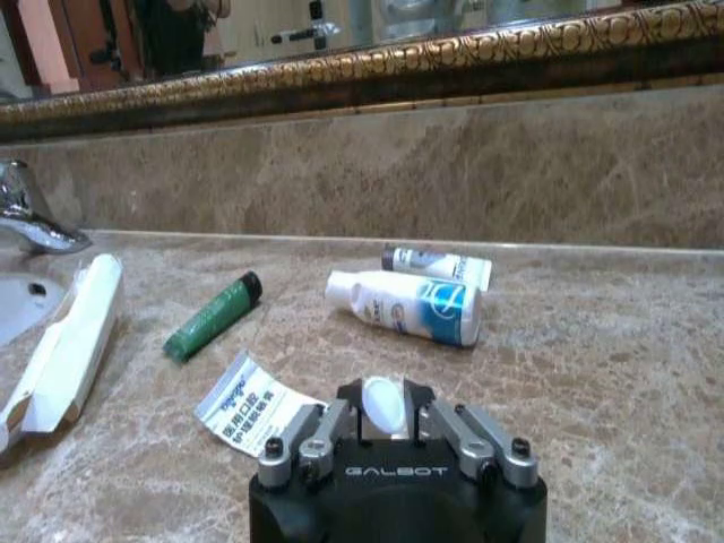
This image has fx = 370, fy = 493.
[request] Which one is more in the foreground, the little green stick seen at <212, 317> or the small white packet seen at <246, 405>?
[reply] The small white packet sits closer.
[request] Distance of the surface at <287, 270> from the lens?
[reply] I'd say 45.3 cm.
[request] What's the extra depth of the surface at <424, 225> beyond the surface at <267, 380>?
[reply] It's 17.4 cm farther away.
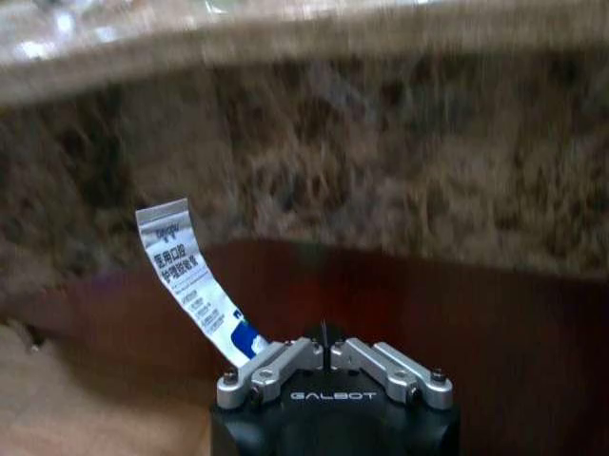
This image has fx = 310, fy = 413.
[request] Distance of the surface at <124, 206> from the lens?
[reply] I'd say 36.5 cm.
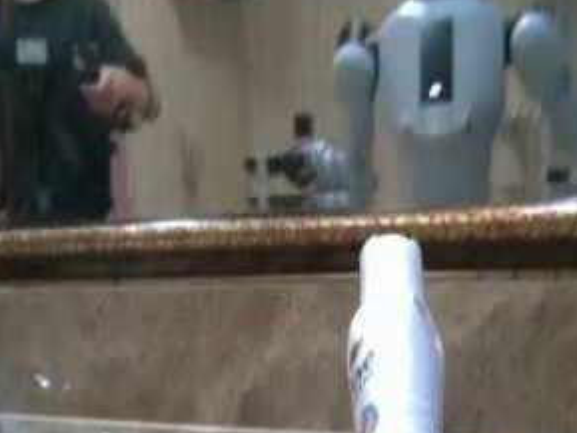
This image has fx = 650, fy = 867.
[request] Distance of the tube seen at <396, 386> from the lens?
[reply] I'd say 21.1 cm.
